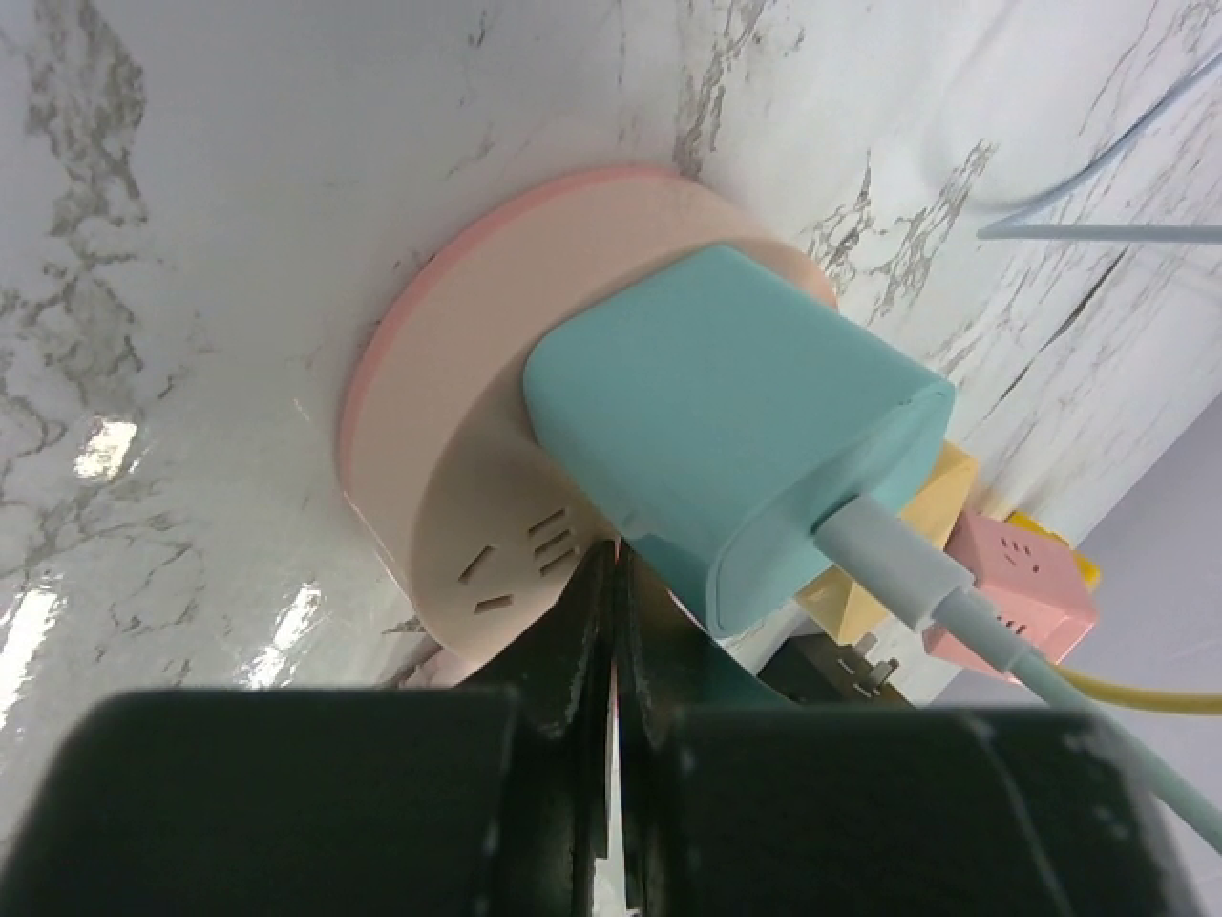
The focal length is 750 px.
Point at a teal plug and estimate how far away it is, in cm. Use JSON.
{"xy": [718, 411], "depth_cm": 9.2}
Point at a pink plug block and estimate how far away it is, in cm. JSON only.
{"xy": [1024, 572], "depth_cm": 36.8}
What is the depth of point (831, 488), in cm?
8.9
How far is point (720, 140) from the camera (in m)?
0.14
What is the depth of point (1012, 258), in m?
0.25
